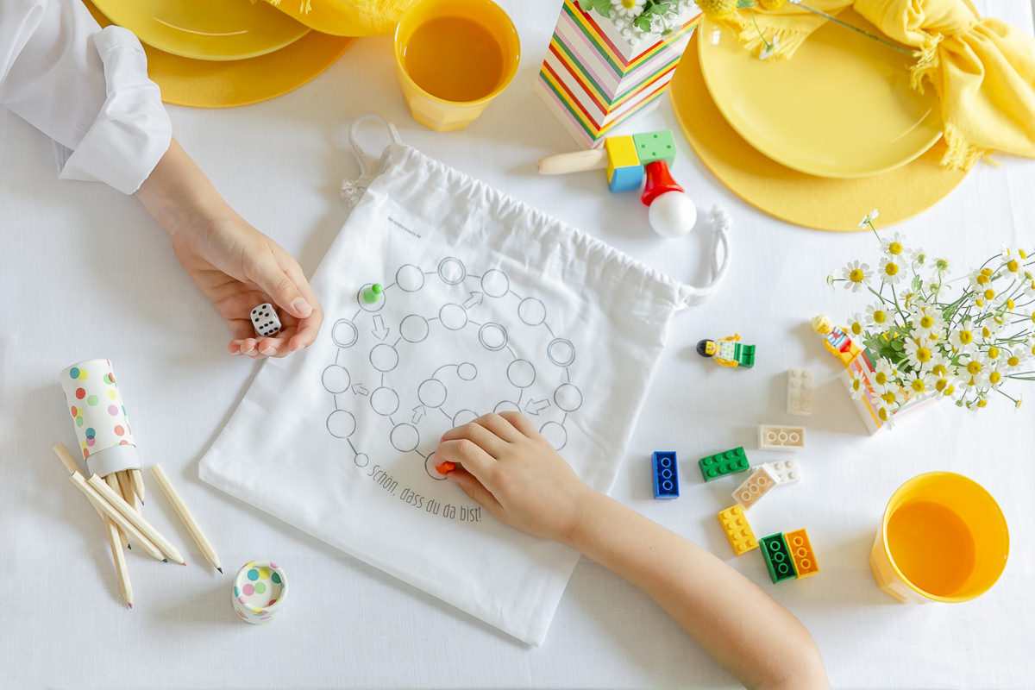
Do you know how wide the white cotton drawstring bag is? Reply in plain English.
The estimated width of the white cotton drawstring bag is 0.259 m.
Tell me the width of the yellow cup seen at <940, 540> in the real world. Reply in plain English.
The yellow cup seen at <940, 540> is approximately 0.084 m in width.
From the image, estimate how long the yellow plate seen at <822, 100> really is. Reply in plain English.
The physical length of the yellow plate seen at <822, 100> comes to roughly 0.176 m.
